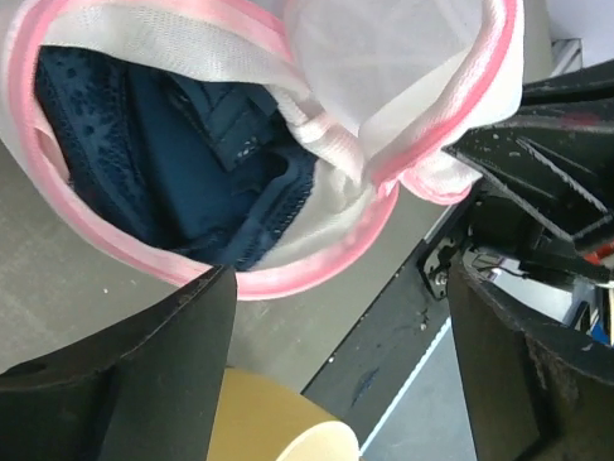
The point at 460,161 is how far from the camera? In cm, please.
21.7 centimeters
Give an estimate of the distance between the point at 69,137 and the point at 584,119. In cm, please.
20.2 centimeters
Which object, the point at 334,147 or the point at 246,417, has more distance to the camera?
the point at 246,417
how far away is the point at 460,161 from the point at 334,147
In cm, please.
5.7 centimeters
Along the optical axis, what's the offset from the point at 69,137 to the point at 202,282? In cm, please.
-7.7 centimeters
